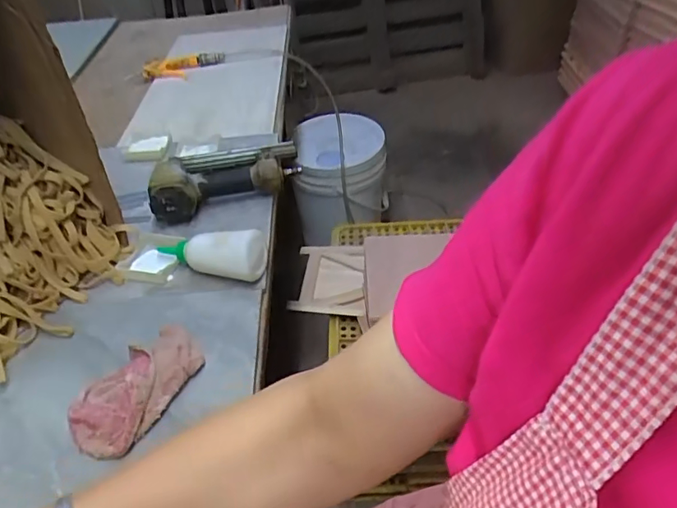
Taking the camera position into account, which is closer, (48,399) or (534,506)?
(534,506)

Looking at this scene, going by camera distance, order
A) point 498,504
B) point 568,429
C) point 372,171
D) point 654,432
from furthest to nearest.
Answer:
point 372,171, point 498,504, point 568,429, point 654,432

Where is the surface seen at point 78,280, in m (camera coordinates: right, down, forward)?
(-0.341, 0.035, 0.677)

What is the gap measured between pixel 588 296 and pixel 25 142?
70.0 centimetres

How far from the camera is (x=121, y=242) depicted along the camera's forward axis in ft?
2.369

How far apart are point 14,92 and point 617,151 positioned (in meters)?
0.682

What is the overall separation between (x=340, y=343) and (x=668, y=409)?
0.946 m

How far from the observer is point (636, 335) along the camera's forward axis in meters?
0.182

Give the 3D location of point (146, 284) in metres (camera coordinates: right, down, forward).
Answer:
(-0.251, 0.039, 0.675)

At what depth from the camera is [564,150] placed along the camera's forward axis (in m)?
0.205

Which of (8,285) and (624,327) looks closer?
(624,327)

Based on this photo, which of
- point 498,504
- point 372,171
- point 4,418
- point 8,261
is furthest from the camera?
point 372,171

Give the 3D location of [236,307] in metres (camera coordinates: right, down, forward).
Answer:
(-0.127, 0.066, 0.641)

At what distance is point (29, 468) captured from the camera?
1.658ft

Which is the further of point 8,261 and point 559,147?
point 8,261

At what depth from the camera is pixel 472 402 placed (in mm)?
250

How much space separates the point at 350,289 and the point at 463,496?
908 mm

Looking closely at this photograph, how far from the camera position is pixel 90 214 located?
69.4cm

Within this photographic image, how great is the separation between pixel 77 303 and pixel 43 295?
0.133 ft

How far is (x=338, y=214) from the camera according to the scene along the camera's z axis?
62.88 inches

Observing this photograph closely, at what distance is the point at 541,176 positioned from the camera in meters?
0.211

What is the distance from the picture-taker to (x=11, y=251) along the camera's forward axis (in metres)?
0.630

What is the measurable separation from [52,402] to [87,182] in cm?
28.8
